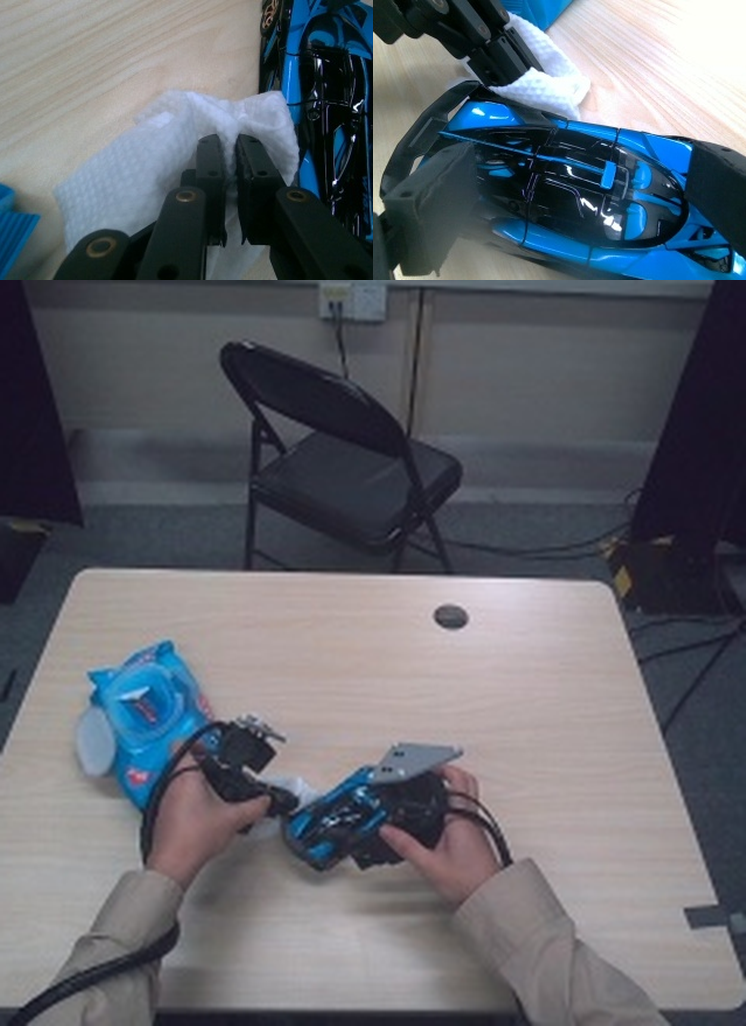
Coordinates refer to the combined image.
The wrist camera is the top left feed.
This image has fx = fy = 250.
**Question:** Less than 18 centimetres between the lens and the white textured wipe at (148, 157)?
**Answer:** yes

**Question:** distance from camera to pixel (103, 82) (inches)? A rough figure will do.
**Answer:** About 5 inches.

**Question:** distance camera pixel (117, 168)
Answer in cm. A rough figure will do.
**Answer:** Roughly 9 centimetres.

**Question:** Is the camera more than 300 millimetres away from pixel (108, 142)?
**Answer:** no

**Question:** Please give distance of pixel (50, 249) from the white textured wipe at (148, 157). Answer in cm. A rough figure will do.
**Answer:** roughly 5 centimetres

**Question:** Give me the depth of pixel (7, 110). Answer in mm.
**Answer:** About 107 millimetres from the camera.

